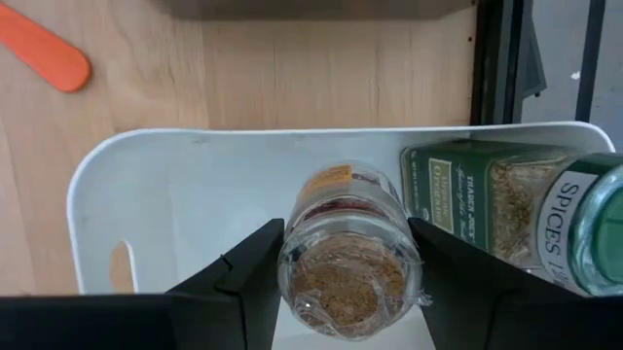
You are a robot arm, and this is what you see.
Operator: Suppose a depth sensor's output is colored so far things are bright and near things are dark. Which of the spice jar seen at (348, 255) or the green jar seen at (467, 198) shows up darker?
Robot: The spice jar
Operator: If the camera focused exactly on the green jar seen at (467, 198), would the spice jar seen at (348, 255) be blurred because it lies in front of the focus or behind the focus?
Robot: In front of the focus
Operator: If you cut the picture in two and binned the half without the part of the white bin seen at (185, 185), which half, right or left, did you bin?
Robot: Right
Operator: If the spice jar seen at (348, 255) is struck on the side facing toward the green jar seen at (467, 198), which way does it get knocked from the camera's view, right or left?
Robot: Left
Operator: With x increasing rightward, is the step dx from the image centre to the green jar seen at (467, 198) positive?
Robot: Yes
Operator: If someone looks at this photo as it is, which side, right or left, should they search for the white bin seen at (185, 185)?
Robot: Left
